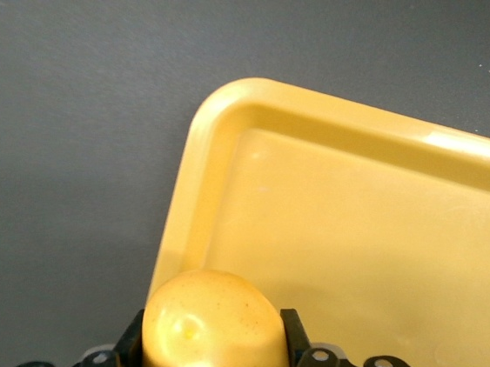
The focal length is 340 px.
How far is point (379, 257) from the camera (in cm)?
21.8
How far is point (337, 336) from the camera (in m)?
0.225
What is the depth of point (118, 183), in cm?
23.0
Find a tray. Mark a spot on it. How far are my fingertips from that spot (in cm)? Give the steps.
Where the fingertips would meet: pixel (219, 339), depth: about 16.4 cm
Tray: pixel (368, 217), depth: about 21.6 cm
Forward = object depth - fingertip depth = 21.6 - 16.4 = 5.2 cm
Right of the fingertips: about 9.3 cm
Down from the fingertips: about -5.9 cm
Total distance = sqrt(forward^2 + right^2 + down^2) = sqrt(5.2^2 + 9.3^2 + (-5.9)^2) = 12.2 cm
